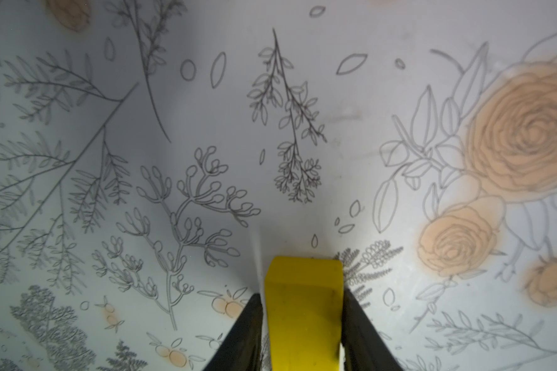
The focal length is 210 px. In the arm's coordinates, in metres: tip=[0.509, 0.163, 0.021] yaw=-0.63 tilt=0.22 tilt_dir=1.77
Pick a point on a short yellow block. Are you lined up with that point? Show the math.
Short yellow block: at (303, 282)
Going straight down, the gripper lands at: (300, 304)
Error right in the image ≈ 0.002 m
Error up in the image ≈ 0.020 m
Image right, in the arm's axes = (cos(yaw), sin(yaw)) = (cos(-0.63), sin(-0.63)) = (0.808, -0.589)
Image up, in the arm's axes = (-sin(yaw), cos(yaw)) = (0.589, 0.808)
Move = error right × image right + error up × image up = 0.002 × (0.808, -0.589) + 0.020 × (0.589, 0.808) = (0.013, 0.015) m
Goal = tip + move = (0.509, 0.163) + (0.013, 0.015) = (0.522, 0.178) m
Length of the move = √(0.013² + 0.015²) = 0.01985 m
Lined up (within 0.02 m)? 0.01985 < 0.02, so yes
